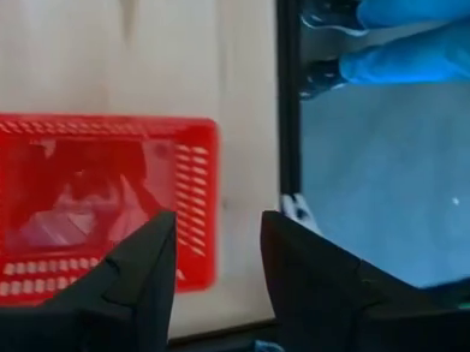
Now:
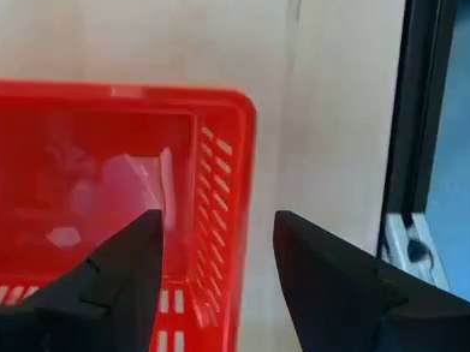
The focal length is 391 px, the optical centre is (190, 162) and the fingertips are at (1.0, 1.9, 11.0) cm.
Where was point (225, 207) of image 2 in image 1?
[204, 195]
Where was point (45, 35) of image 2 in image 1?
[85, 89]
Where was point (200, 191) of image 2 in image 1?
[178, 191]
